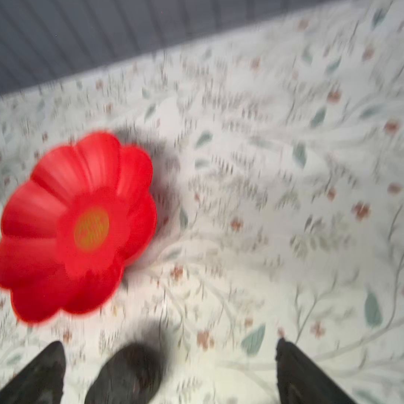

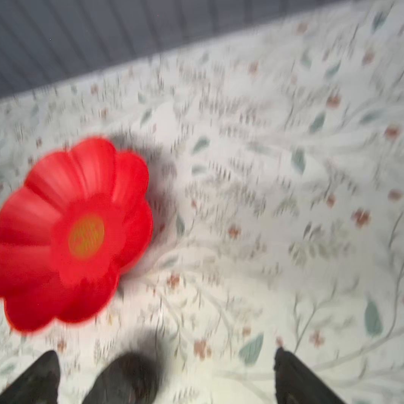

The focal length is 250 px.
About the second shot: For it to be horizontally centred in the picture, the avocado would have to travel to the right.
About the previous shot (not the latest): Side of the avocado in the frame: left.
